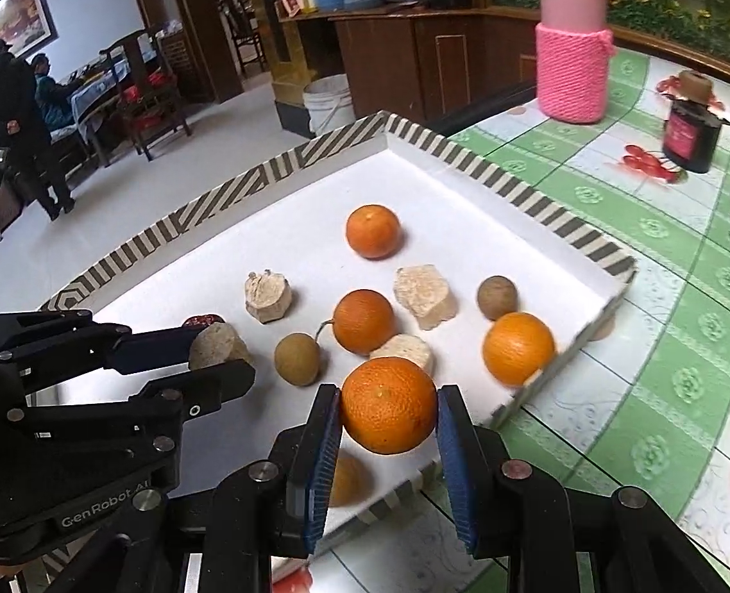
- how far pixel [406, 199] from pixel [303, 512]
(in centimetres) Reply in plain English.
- The estimated distance from pixel [303, 512] to pixel [406, 199] is 22.9 centimetres.
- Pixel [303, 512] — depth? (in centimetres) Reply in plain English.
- The depth at pixel [303, 512] is 7.0 centimetres.
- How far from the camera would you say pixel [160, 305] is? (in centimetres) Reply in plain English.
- The distance from the camera to pixel [160, 305] is 24.0 centimetres.
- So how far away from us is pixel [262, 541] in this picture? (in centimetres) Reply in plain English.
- Along the camera's viewing axis, pixel [262, 541] is 6.2 centimetres out.
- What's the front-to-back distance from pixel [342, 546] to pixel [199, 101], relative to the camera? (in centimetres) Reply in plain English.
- With pixel [342, 546] set to zero depth, pixel [199, 101] sits at 311.4 centimetres.
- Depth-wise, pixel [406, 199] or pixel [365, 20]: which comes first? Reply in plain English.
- In this photo, of pixel [406, 199] and pixel [365, 20], the one closer to the camera is pixel [406, 199].
